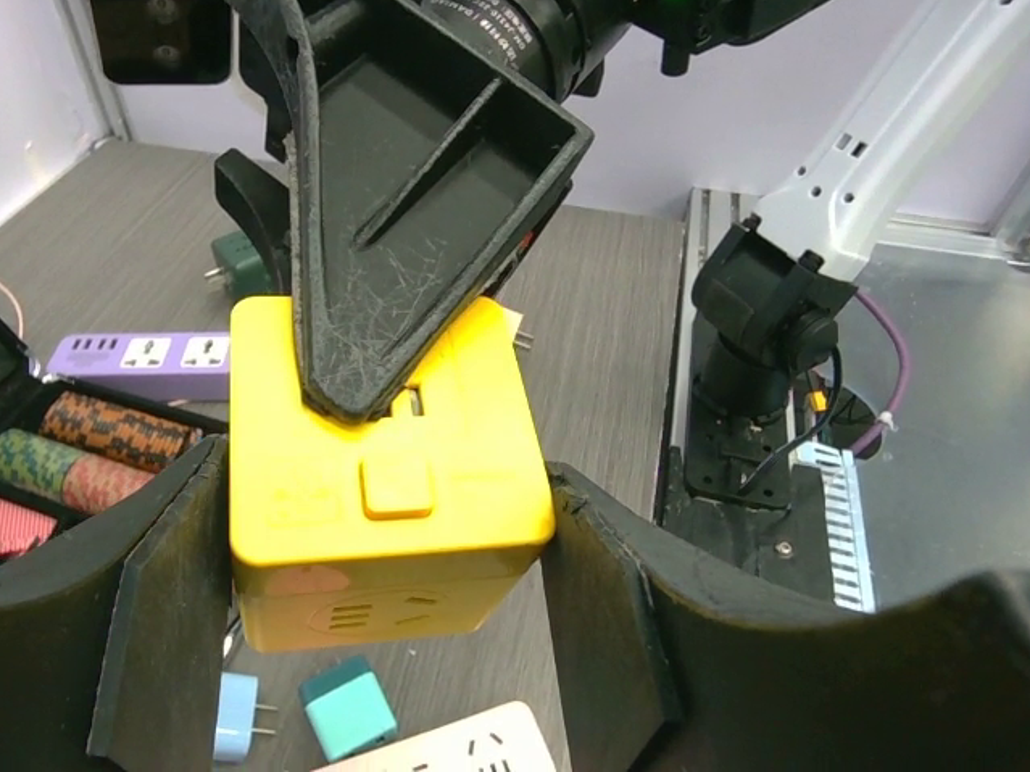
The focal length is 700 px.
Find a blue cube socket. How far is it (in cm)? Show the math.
Pixel: (344, 700)
Edge pixels: (313, 725), (382, 694)
Size in the image = √((382 − 313)² + (725 − 694)²) = 76 px
Actual size ≈ 4.0 cm
Depth = focal length × actual size / size in the image = 700 × 4.0 / 76 = 36.8 cm
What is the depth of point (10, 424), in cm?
50.5
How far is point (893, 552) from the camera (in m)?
0.452
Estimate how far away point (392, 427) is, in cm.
13.0
